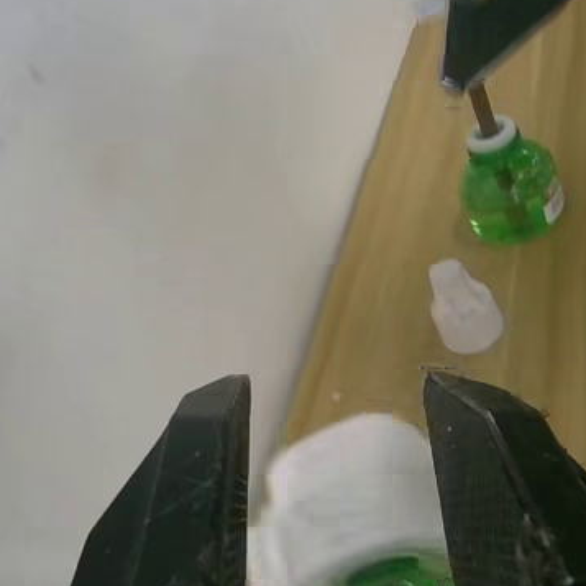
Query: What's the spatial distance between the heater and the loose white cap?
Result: roughly 4.3 in
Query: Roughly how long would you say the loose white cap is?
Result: Somewhere around 1.7 in.
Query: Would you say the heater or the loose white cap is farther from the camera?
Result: The loose white cap.
